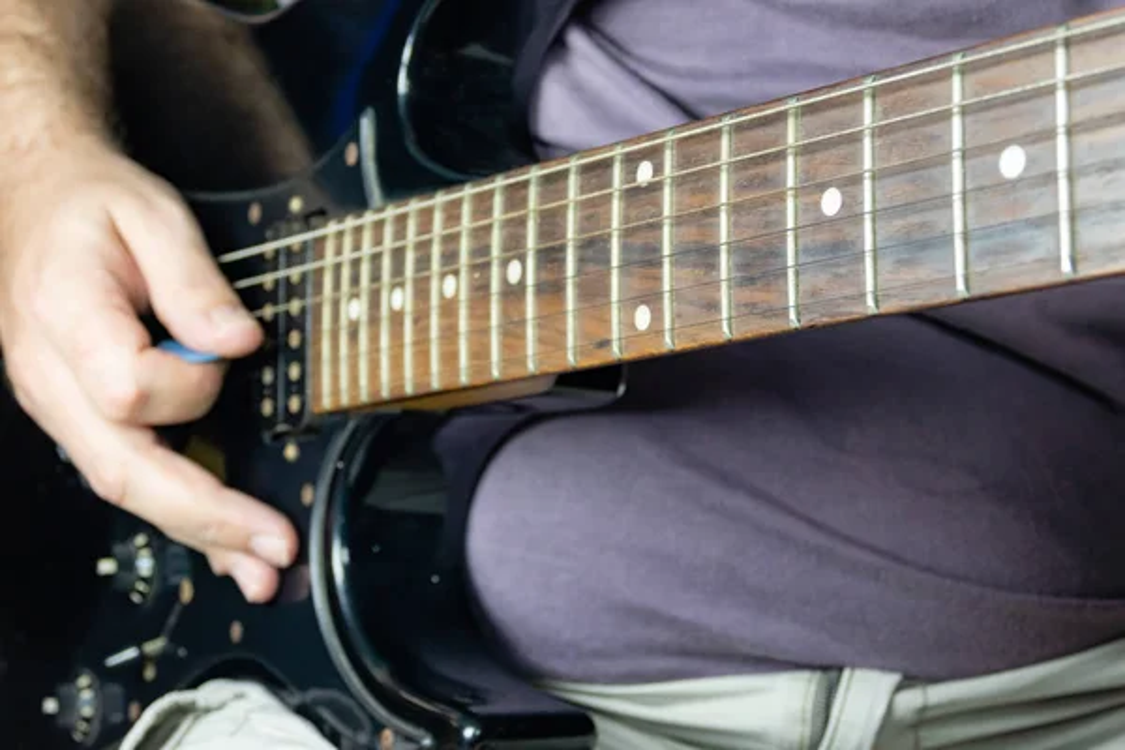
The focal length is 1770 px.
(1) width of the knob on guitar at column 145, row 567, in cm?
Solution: 3 centimetres
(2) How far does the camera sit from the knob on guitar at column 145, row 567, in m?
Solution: 0.51 metres
